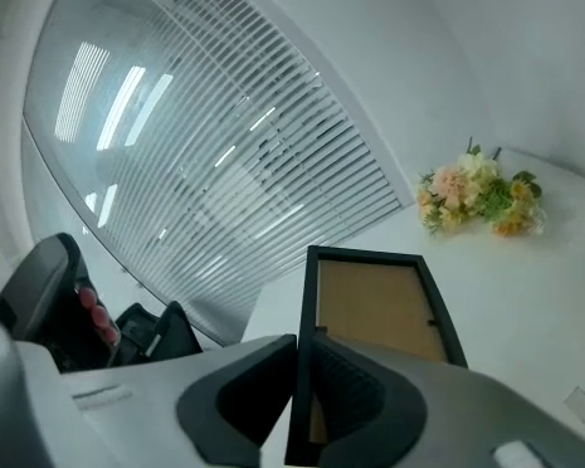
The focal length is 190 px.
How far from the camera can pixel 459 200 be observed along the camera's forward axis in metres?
0.246

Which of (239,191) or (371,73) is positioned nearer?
(371,73)

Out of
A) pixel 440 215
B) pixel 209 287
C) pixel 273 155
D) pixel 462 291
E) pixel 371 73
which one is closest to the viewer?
pixel 462 291

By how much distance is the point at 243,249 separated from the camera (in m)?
0.599

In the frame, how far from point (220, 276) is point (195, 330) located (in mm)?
498

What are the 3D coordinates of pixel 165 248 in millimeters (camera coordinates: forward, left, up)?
(661, 489, -54)

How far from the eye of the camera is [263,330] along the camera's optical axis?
441 millimetres

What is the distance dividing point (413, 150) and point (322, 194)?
23.8cm

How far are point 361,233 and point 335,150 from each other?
0.712 ft

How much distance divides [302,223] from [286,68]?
380mm

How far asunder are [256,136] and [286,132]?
0.074 meters

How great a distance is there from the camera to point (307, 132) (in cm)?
40.8

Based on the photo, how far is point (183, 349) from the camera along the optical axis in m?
0.692

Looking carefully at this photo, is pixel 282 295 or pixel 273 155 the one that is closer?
pixel 273 155

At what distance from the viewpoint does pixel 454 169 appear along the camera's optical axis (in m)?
0.245

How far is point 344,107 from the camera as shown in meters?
0.359

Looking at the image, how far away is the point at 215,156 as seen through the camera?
0.466m

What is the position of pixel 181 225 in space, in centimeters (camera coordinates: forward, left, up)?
(59.6, 37.3, 2.8)

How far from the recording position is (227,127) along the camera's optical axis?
426mm

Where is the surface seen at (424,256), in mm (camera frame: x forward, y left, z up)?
(276, -221, -37)

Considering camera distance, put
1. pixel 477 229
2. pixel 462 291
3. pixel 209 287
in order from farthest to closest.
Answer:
pixel 209 287 → pixel 477 229 → pixel 462 291

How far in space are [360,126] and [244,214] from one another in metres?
0.375

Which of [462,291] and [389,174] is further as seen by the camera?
[389,174]
